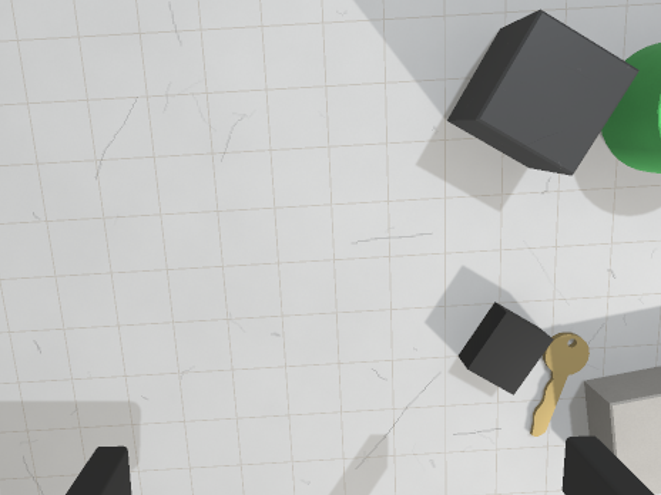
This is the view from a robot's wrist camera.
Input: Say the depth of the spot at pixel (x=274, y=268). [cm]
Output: 24.2 centimetres.
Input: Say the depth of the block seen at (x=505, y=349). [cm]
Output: 24.0 centimetres.
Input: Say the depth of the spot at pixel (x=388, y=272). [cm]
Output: 24.5 centimetres.
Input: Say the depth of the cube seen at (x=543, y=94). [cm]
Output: 19.4 centimetres.
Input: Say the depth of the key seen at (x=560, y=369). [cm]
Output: 25.5 centimetres.
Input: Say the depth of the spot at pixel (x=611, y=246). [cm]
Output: 24.8 centimetres.
